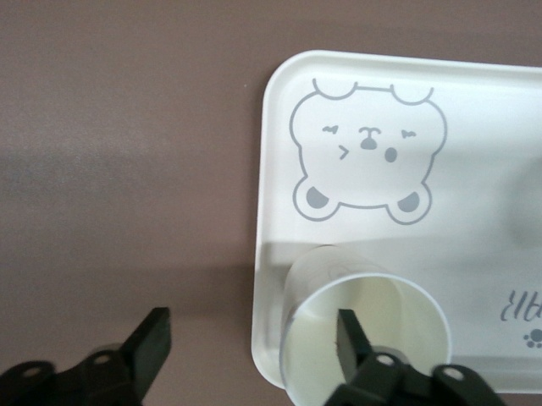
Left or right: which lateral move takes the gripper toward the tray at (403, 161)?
Right
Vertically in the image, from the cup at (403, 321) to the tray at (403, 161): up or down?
Up
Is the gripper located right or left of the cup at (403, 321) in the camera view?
Left
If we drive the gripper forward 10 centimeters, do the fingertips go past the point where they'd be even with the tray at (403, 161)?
Yes
